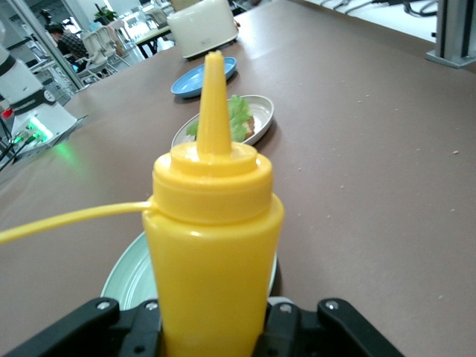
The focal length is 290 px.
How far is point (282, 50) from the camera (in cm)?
78.0
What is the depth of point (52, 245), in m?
0.475
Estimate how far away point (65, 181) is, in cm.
65.8
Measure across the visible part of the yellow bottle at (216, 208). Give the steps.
Actual span ≈ 3.7 cm
Edges: (151, 196), (281, 221)
Apparent span = sqrt((281 - 151)^2 + (221 - 196)^2) = 132 px
